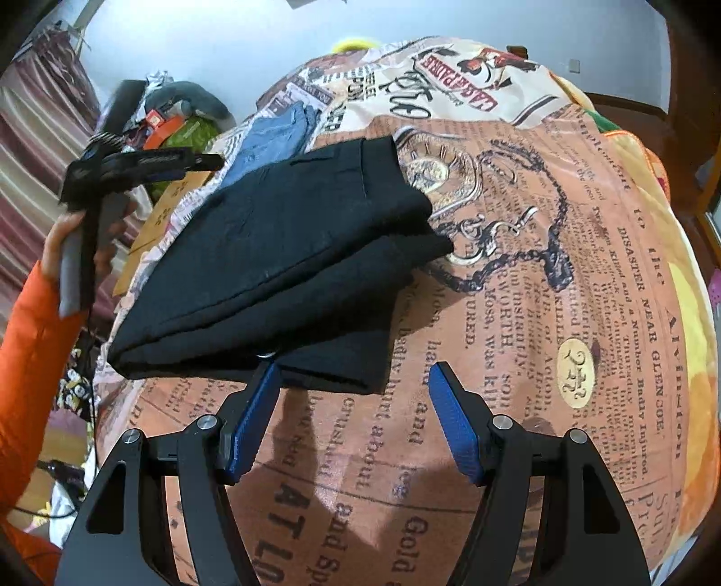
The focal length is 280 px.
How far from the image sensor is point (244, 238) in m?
0.174

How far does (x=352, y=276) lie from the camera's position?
4.95 inches

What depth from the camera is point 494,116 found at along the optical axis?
0.275 metres

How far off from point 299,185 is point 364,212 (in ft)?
0.331

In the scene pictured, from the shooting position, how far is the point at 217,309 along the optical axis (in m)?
0.135

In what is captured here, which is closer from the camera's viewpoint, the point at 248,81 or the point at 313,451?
the point at 313,451

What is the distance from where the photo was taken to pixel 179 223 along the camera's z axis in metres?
0.460

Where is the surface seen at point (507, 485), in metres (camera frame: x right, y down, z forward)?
(0.037, 0.045, 0.048)

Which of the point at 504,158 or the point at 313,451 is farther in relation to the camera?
the point at 504,158

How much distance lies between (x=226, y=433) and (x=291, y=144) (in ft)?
1.546

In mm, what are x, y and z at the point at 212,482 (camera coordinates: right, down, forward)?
(-33, 44, 49)

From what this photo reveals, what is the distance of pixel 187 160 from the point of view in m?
0.192

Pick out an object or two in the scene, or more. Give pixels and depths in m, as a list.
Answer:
- newspaper-print bedspread [518, 316]: 0.134 m

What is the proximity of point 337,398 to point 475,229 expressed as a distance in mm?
143

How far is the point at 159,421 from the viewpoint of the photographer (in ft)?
0.414

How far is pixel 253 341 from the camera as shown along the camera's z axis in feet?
0.427

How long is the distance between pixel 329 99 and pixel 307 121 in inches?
4.58

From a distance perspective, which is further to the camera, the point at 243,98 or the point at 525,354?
the point at 243,98
